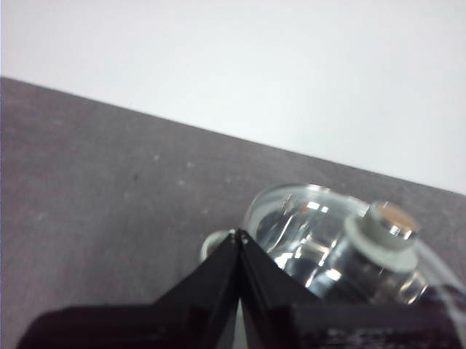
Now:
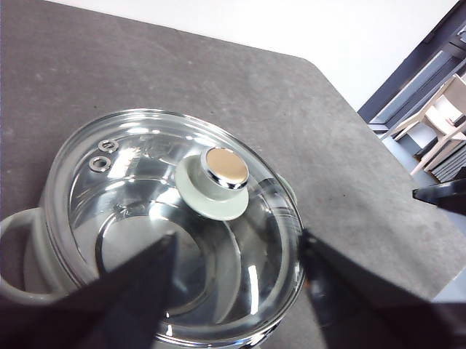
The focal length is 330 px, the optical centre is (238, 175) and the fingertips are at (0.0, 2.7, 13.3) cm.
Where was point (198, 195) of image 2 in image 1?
[369, 241]
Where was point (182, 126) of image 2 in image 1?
[346, 206]
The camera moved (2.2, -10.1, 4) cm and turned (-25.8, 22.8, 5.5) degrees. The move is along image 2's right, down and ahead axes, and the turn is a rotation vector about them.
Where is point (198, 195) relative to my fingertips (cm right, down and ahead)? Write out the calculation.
Same point in image 1: (369, 241)
Lens distortion: small
Corrected for the turn = (369, 241) rotated by (25.8, -22.8, -5.5) degrees = (229, 82)
Shift in y = 82 − 195 = -113 px
Pixels from centre = 82 − 175 = -93 px
Depth = (focal length × move down − pixels from centre × move ahead) ÷ shift = (330 × (-10.1) − (-93) × 4) ÷ (-113) = (-3333 − (-372)) ÷ (-113) = -2961 ÷ (-113) = 26.2 cm
Right of the camera = (x − centre x) × depth ÷ focal length = (198 − 238) × 26.2 ÷ 330 = -3.2 cm
Down from the camera = (y − centre y) × depth ÷ focal length = (195 − 175) × 26.2 ÷ 330 = 1.6 cm
From the fingertips = (right, down, depth) − fingertips = (-3.2, 1.6, 26.2) − (0.0, 2.7, 13.3) = (-3.2, -1.1, 12.9) cm
Would closing now pinch that exact spot? no
